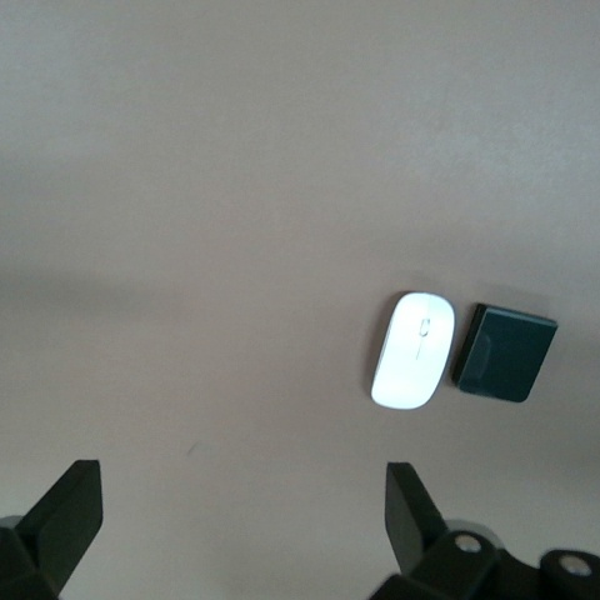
Q1. For the quickest grab of the mouse, should the gripper parked at the right or left edge of the picture be used?
A1. Right.

Q2. Sweeping a vertical line from the image's left edge toward its right, would it reach the mouse before the phone?
A2. Yes.

